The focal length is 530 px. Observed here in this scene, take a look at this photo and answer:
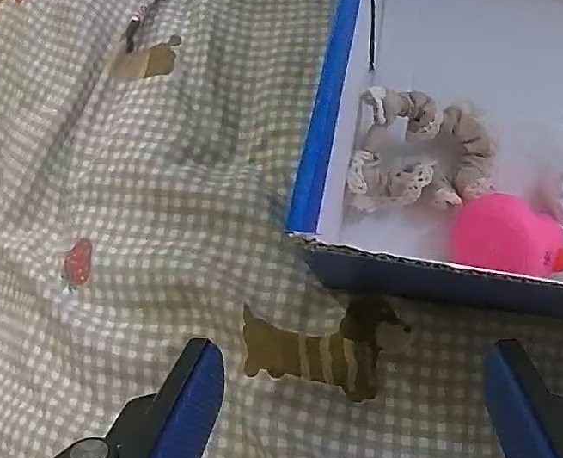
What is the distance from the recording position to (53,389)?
224mm

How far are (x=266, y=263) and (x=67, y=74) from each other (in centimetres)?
17.8

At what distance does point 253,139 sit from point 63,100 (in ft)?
0.398

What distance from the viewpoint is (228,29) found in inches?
12.09

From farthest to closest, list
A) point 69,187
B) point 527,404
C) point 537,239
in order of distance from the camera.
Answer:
point 69,187 → point 537,239 → point 527,404

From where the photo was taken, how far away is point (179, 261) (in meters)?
0.236

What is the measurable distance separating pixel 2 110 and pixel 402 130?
0.246 metres

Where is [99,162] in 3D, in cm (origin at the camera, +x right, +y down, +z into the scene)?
(-10.0, -3.5, 27.6)

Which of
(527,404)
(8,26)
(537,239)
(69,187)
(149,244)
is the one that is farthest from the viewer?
(8,26)

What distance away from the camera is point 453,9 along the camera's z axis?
0.263 metres

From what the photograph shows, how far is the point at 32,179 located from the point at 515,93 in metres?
0.270

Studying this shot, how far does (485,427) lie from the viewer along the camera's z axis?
0.195 meters

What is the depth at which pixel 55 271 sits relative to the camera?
25.6 centimetres

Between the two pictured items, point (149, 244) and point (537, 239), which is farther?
point (149, 244)

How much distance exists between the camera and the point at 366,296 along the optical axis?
8.89 inches

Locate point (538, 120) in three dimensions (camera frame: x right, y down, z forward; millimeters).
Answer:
(128, -54, 240)

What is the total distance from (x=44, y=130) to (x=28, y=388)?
0.147 metres

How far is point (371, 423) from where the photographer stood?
0.659 feet

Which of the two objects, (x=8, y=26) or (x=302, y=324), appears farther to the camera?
(x=8, y=26)

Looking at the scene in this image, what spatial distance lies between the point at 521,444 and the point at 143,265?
7.46 inches

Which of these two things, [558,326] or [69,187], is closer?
[558,326]

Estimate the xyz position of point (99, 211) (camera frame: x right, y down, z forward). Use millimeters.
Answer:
(-96, -8, 266)

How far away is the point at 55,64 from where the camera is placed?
301 mm
